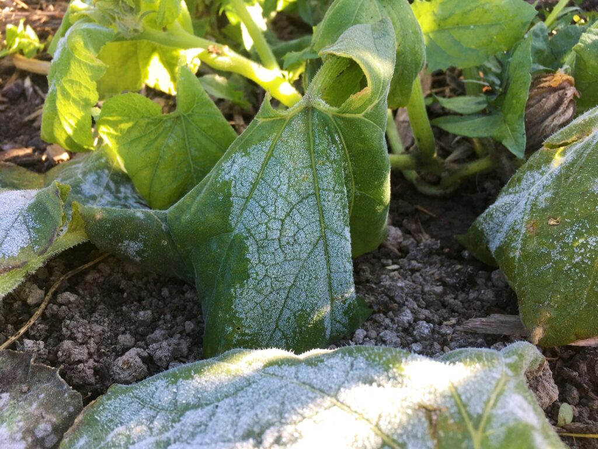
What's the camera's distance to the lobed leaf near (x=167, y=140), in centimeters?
Approx. 44.3 centimeters.
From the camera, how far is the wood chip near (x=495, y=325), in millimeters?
Approx. 404 millimeters.
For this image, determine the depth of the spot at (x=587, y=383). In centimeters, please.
Approx. 38.0 centimeters.
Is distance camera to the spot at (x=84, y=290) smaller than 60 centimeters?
Yep.
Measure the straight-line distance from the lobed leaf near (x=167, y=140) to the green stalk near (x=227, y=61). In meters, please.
Approx. 0.048 meters.
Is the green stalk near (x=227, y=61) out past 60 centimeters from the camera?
Nope.
